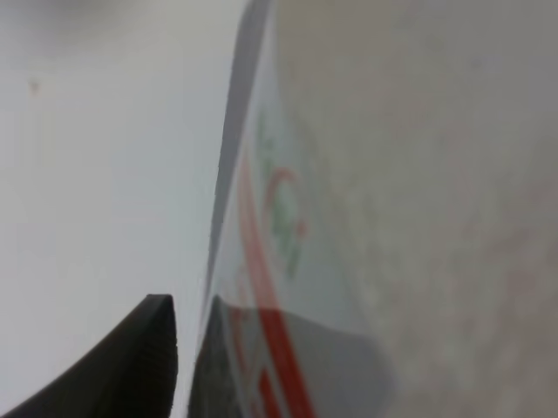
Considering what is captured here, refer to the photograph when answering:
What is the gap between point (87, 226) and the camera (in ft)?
0.79

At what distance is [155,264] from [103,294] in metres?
0.03

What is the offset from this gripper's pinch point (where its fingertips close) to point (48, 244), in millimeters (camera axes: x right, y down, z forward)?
(-100, -15, 105)

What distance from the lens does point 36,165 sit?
21.1 centimetres

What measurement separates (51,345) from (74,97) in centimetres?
11.0

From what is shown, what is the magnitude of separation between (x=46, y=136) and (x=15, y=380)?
10.5 cm

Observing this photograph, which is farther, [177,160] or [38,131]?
[177,160]

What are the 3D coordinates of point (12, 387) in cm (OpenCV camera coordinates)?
(-11.4, 7.6, 22.9)

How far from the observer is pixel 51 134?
0.21 meters

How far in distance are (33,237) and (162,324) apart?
13.5 cm

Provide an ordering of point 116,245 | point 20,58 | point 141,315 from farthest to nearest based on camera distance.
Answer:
1. point 116,245
2. point 20,58
3. point 141,315

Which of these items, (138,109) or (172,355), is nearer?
(172,355)

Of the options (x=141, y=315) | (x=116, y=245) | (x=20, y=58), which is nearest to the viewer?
(x=141, y=315)

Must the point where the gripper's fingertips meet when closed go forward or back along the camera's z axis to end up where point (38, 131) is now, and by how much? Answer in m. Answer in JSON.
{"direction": "forward", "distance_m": 0.089}

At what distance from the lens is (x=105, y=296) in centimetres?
26.1

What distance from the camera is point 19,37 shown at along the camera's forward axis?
193 mm

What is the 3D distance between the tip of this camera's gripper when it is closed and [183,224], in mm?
184

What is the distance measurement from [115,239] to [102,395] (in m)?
0.18

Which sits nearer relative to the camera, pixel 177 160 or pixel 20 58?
pixel 20 58

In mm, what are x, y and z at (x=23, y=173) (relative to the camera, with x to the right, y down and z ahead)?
(-100, -14, 208)

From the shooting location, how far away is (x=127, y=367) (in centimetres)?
8.8

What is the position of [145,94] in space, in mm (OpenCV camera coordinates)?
(-63, -53, 247)

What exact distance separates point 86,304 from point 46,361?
30 mm

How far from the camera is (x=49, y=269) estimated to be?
229 mm

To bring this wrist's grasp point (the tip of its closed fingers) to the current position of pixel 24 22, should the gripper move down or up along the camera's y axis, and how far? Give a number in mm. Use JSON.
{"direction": "up", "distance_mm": 98}

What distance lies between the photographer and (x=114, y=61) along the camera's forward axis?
0.23 m

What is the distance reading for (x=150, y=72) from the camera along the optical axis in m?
0.25
